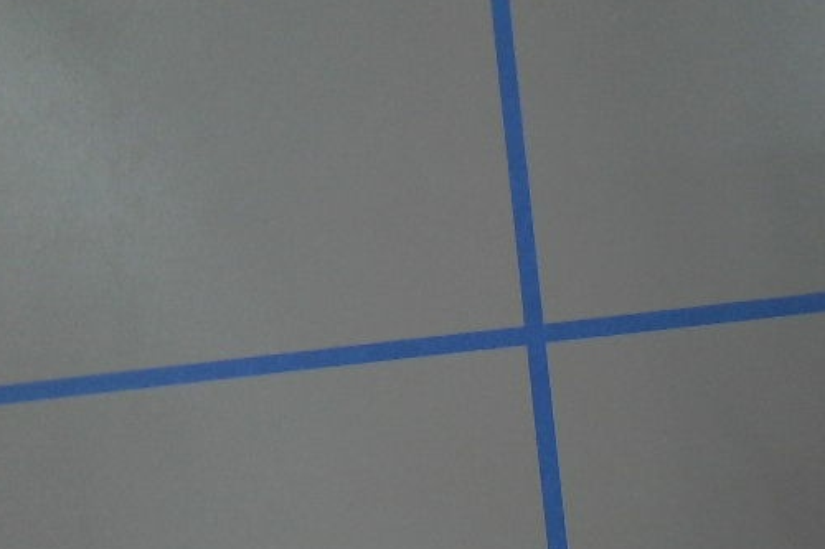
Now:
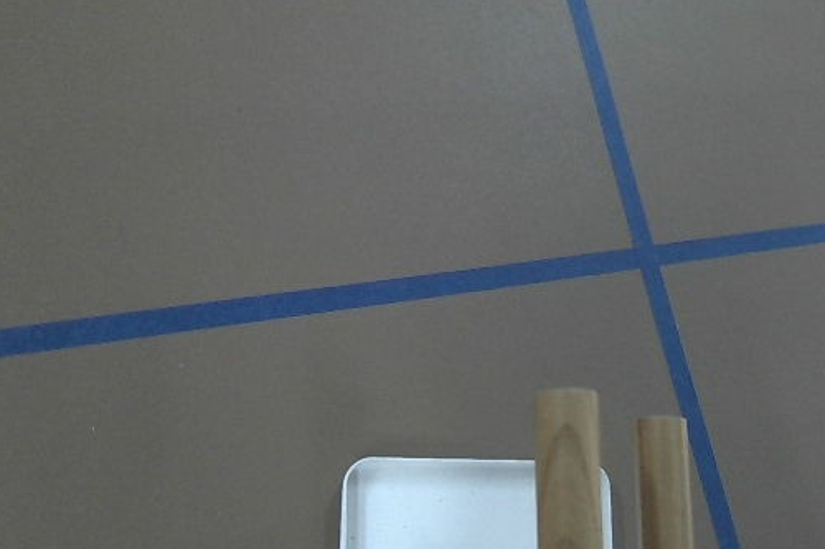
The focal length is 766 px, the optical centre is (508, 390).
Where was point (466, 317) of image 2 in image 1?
out of view
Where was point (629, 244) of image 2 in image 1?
out of view
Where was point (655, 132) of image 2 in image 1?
out of view
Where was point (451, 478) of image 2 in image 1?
out of view
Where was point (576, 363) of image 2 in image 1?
out of view
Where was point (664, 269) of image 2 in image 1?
out of view
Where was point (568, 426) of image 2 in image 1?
out of view
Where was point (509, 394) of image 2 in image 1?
out of view
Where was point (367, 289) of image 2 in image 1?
out of view
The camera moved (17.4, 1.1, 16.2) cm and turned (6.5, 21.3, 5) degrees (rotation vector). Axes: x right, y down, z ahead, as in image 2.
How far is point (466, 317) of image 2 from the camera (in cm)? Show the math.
In image 1: out of view, so can't triangulate
Depth by eye ≈ 31.5 cm
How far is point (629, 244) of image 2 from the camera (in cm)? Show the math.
In image 1: out of view, so can't triangulate
Depth by eye ≈ 34.6 cm
